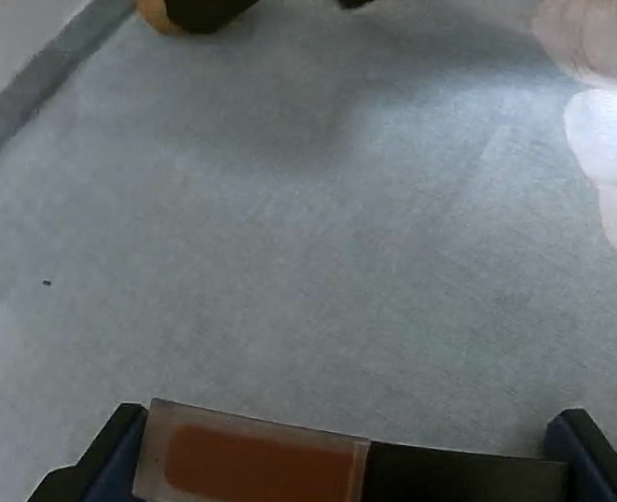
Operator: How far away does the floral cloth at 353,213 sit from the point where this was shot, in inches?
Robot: 5.5 inches
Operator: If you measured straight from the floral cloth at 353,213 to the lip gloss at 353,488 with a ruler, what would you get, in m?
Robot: 0.067 metres
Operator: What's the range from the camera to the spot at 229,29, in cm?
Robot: 17.3 centimetres
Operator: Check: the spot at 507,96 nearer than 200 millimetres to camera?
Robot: yes
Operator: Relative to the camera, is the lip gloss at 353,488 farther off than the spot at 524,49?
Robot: no
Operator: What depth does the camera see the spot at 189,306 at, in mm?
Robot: 134 millimetres
